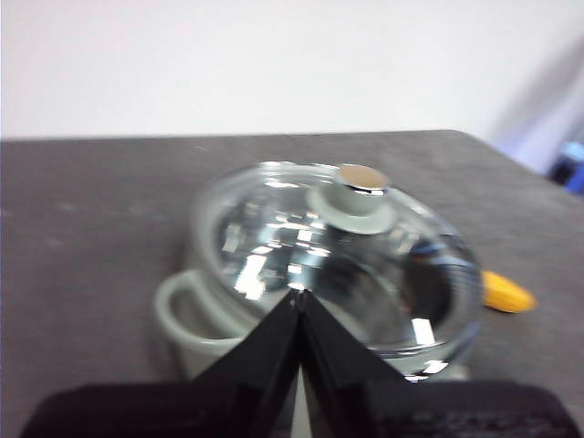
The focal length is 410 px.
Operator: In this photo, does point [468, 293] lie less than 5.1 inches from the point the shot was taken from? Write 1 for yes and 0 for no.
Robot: 0
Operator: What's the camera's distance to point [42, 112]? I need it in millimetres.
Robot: 628
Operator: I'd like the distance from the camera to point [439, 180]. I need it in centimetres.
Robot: 84.0
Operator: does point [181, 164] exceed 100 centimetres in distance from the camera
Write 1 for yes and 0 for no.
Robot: 0
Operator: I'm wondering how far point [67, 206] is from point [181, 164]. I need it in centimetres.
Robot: 19.3
